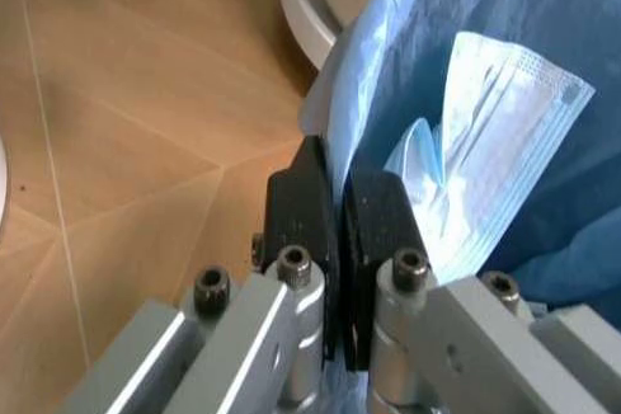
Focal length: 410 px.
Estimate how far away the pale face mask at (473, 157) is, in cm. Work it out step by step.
Real span: about 7.0 cm
Edge pixels: (417, 121), (529, 193)
Apparent span = sqrt((529 - 417)^2 + (193 - 121)^2) = 133 px
Depth = focal length * real span / apparent span = 410 * 7.0 / 133 = 21.6 cm
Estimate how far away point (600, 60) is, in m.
0.200
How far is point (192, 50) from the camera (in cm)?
63.8
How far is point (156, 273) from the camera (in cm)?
47.7
